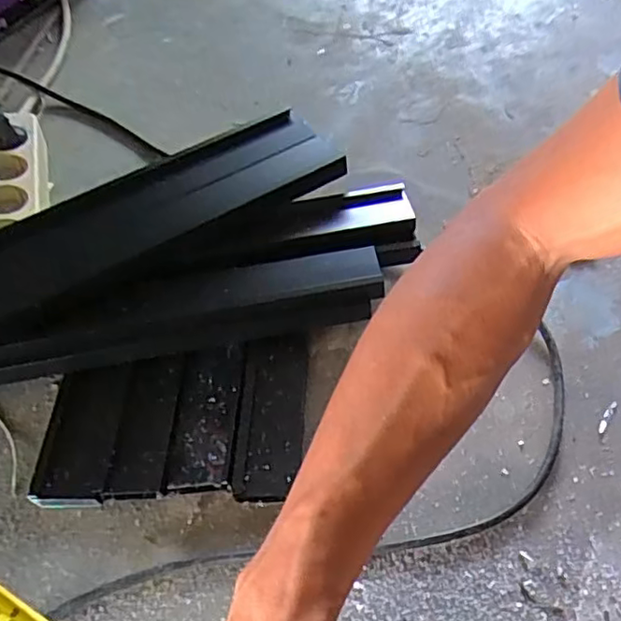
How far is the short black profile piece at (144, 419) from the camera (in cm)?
47.9
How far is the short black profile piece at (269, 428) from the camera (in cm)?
48.4
